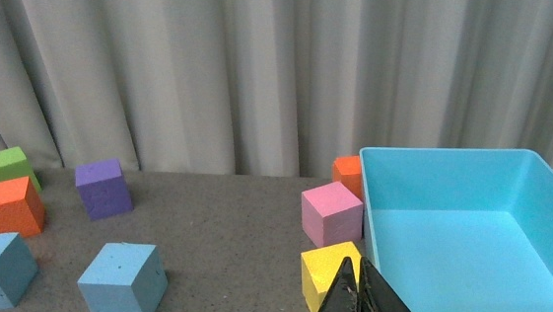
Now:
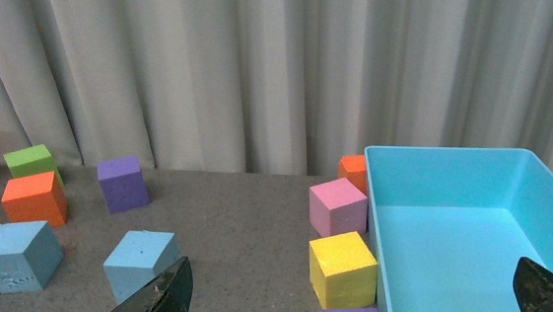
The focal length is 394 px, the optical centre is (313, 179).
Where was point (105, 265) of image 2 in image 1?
[80, 282]
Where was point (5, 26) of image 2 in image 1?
out of view
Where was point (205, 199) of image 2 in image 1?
[192, 204]
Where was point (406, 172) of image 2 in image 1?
[404, 174]
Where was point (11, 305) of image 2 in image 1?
out of view
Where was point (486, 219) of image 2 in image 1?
[487, 223]
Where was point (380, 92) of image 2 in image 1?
[375, 89]
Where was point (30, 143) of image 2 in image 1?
[5, 145]
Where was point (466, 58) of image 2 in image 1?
[466, 53]
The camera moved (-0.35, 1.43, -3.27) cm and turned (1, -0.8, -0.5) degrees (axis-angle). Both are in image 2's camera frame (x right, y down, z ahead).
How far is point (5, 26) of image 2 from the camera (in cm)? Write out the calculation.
Same point in image 1: out of view, so can't triangulate
Estimated depth ≈ 59.4 cm
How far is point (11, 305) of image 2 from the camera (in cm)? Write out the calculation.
Same point in image 1: out of view, so can't triangulate
Estimated depth ≈ 45.2 cm
